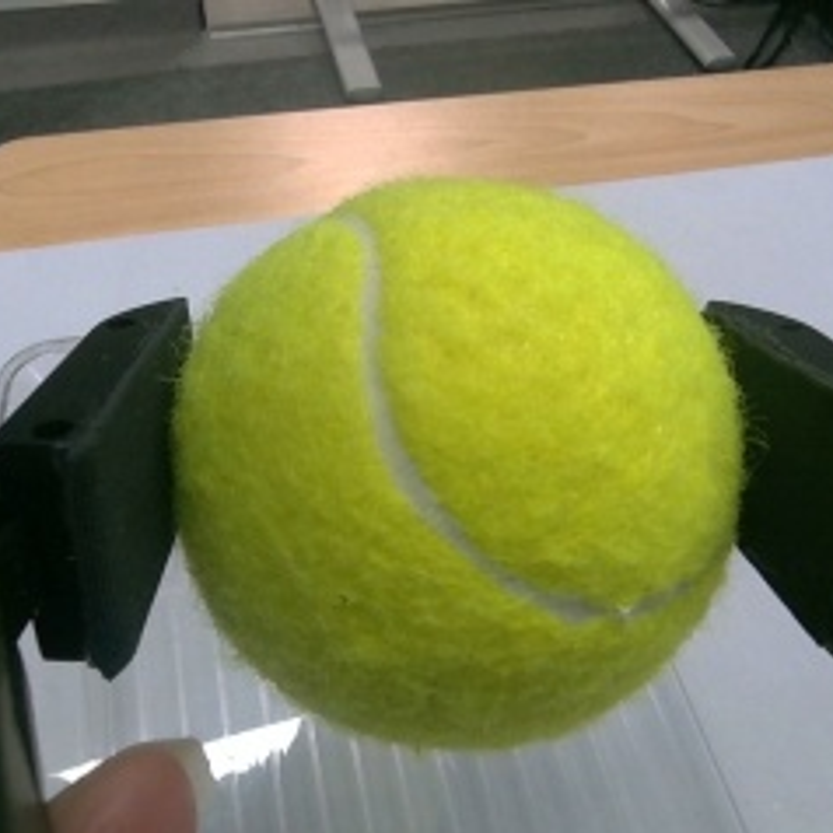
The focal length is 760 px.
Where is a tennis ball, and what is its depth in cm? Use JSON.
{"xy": [460, 411], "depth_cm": 7.4}
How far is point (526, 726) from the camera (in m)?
0.085
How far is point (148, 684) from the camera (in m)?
0.197
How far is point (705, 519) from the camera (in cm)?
8.4
